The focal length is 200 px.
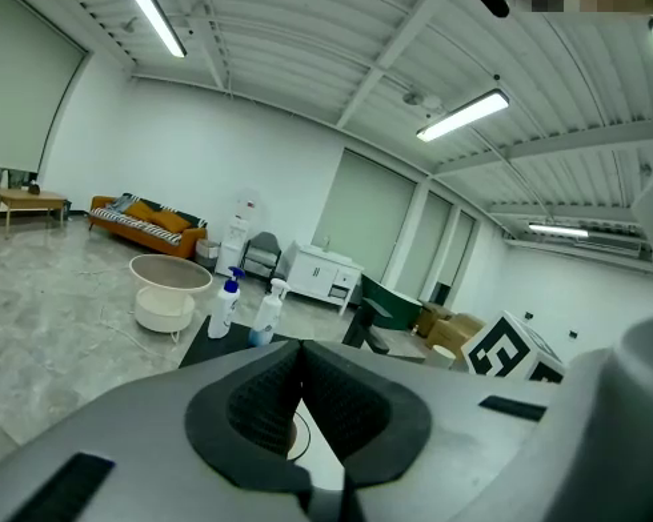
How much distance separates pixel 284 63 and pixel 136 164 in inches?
113.26

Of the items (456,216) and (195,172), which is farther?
(456,216)

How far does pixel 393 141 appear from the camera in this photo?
308.3cm

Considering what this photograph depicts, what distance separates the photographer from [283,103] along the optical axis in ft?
8.327

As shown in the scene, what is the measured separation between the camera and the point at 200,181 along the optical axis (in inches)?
105.02

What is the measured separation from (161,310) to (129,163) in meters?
3.161

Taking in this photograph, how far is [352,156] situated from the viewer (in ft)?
10.822

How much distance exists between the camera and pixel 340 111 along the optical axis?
2672mm

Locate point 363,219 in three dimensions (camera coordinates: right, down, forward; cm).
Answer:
(67.2, -75.4, 361.6)

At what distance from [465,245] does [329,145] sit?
12.682 ft

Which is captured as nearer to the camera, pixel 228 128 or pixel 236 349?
pixel 236 349

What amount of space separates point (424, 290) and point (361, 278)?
1760mm

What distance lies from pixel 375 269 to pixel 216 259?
2834mm

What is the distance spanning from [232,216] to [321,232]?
1507 millimetres

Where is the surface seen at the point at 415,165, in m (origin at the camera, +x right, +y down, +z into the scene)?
(1.618, -1.662, 3.290)

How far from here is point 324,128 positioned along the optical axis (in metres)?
2.980

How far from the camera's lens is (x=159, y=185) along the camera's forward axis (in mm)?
2483

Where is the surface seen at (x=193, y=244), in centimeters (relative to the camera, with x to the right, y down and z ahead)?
(-185.3, -21.4, 246.2)

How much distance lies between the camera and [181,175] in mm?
2558

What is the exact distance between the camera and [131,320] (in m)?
1.111

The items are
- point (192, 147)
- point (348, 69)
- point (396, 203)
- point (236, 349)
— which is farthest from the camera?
point (396, 203)

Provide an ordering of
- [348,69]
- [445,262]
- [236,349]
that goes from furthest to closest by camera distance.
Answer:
[445,262]
[348,69]
[236,349]

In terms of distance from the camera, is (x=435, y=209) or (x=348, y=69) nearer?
(x=348, y=69)
